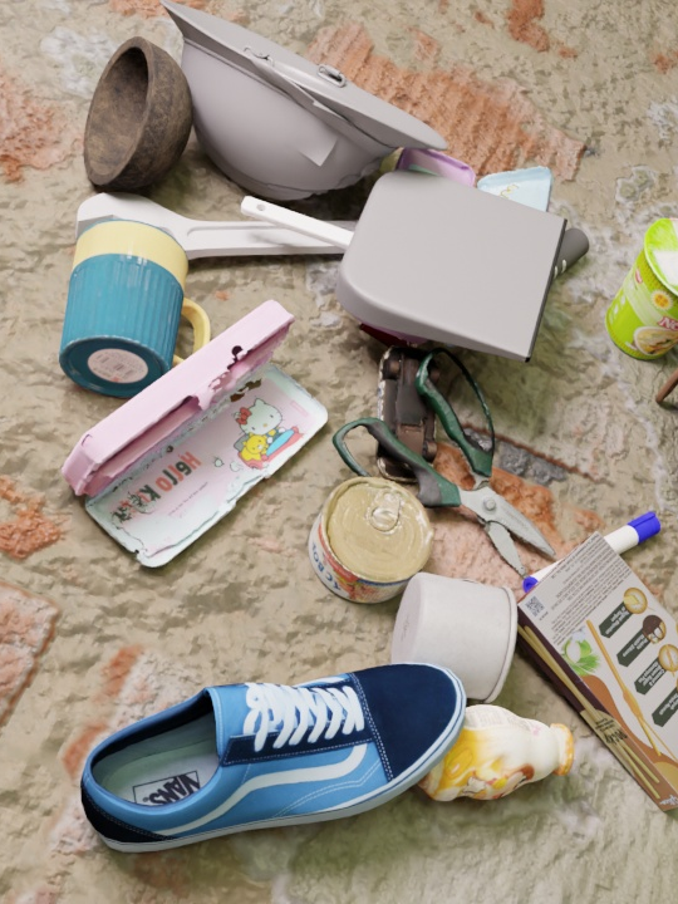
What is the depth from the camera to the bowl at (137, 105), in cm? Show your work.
Edge pixels: (148, 40), (103, 191)
Physical size parallel to the image plane ≈ 12.8 cm
Apparent size = √((148 - 103)² + (191 - 40)²) = 158 px
Focal length ≈ 1150 px
Depth = focal length × physical size / apparent size = 1150 × 12.8 / 158 = 93.2 cm
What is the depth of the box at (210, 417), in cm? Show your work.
Edge pixels: (76, 493), (293, 317)
Physical size parallel to the image plane ≈ 20.1 cm
Apparent size = √((293 - 76)² + (493 - 317)²) = 279 px
Depth = focal length × physical size / apparent size = 1150 × 20.1 / 279 = 82.8 cm
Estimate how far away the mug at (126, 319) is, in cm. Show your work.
Edge pixels: (130, 220), (130, 397)
Physical size parallel to the image plane ≈ 13.2 cm
Apparent size = 397 - 220 = 177 px
Depth = focal length × physical size / apparent size = 1150 × 13.2 / 177 = 85.8 cm
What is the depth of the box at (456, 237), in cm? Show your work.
Edge pixels: (352, 238), (564, 269)
Physical size parallel to the image plane ≈ 18.4 cm
Apparent size = √((564 - 352)² + (269 - 238)²) = 214 px
Depth = focal length × physical size / apparent size = 1150 × 18.4 / 214 = 98.9 cm
